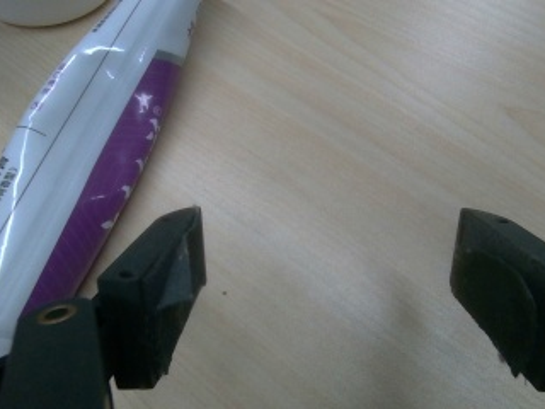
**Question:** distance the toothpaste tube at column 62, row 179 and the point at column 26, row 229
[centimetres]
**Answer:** approximately 1.8 centimetres

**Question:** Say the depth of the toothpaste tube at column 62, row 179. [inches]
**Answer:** approximately 4.5 inches

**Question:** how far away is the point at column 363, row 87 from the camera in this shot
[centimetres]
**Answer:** approximately 16.1 centimetres

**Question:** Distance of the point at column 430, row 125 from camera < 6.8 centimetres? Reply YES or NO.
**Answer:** NO

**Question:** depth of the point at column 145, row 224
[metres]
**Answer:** approximately 0.137 metres

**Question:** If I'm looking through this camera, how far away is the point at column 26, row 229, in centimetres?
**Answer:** approximately 10.6 centimetres

